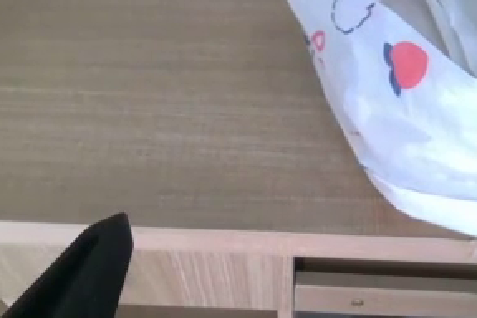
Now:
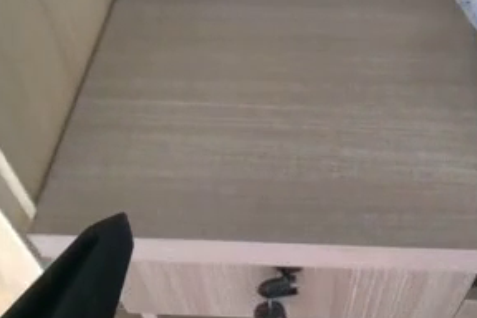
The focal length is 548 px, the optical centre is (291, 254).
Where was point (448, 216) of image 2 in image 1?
[245, 198]
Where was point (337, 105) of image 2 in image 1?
[163, 90]
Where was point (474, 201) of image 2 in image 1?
[275, 183]
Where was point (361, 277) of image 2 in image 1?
[183, 261]
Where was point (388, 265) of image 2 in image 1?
[183, 247]
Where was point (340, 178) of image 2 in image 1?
[147, 161]
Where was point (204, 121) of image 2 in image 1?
[28, 107]
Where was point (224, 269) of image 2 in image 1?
[44, 252]
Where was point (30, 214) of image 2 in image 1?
out of view
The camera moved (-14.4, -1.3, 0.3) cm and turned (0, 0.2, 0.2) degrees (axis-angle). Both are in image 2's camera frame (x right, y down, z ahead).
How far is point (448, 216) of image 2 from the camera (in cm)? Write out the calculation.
Match in image 1: (245, 198)
Lens distortion: small
Corrected for the turn = (245, 198) rotated by (0, -0.2, -0.2) degrees = (243, 198)
Parallax in x = 243 − 448 = -205 px
Pixels from centre = 243 − 291 = -48 px
Depth = (focal length × move right − pixels from centre × move ahead) / parallax = (548 × (-14.4) − (-48) × 0.3) / (-205) = (-7891.2 − (-14.4)) / (-205) = -7876.8 / (-205) = 38.4 cm
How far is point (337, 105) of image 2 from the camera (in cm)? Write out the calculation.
Match in image 1: (163, 90)
Lens distortion: small
Corrected for the turn = (163, 90) rotated by (0, -0.2, -0.2) degrees = (160, 90)
Parallax in x = 160 − 337 = -177 px
Pixels from centre = 160 − 291 = -131 px
Depth = (focal length × move right − pixels from centre × move ahead) / parallax = (548 × (-14.4) − (-131) × 0.3) / (-177) = (-7891.2 − (-39.3)) / (-177) = -7851.9 / (-177) = 44.4 cm
